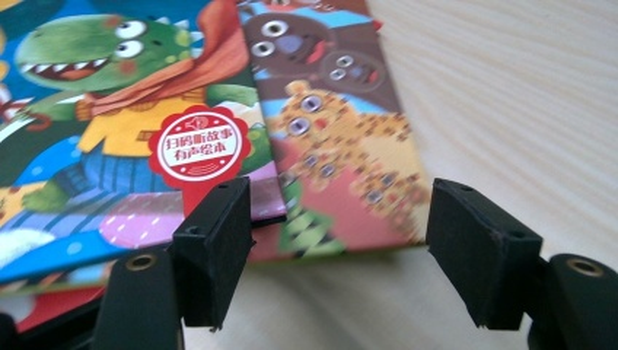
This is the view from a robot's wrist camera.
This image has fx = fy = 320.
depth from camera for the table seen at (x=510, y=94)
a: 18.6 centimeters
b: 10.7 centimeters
a: 18.6 centimeters
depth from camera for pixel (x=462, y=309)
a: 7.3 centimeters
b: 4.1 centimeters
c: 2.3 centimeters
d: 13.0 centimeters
d: 13.0 centimeters
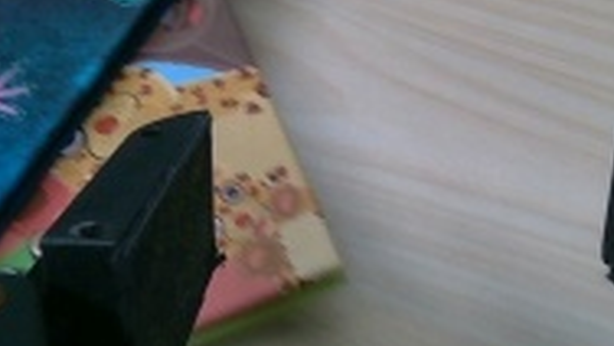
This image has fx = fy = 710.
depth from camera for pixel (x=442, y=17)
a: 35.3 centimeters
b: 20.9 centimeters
b: 20.9 centimeters
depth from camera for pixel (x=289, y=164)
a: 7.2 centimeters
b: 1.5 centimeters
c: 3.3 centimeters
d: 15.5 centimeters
d: 15.5 centimeters
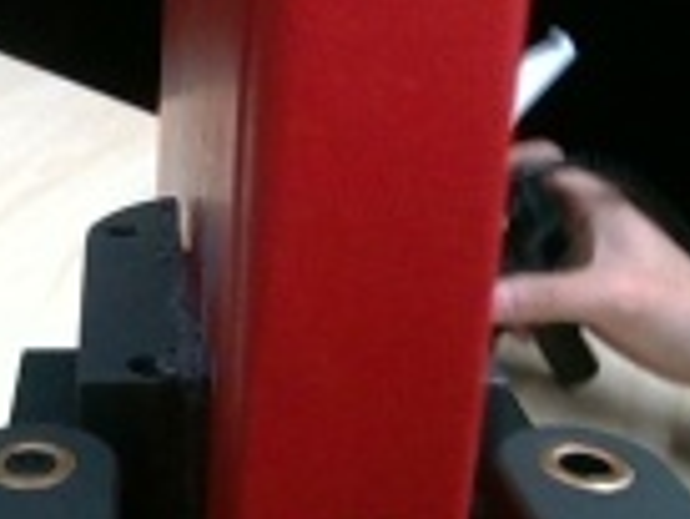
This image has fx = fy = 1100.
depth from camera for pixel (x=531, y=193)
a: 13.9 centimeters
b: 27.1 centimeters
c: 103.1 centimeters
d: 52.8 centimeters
d: 52.8 centimeters
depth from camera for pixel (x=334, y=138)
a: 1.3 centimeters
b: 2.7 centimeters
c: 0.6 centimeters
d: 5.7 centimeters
d: 5.7 centimeters
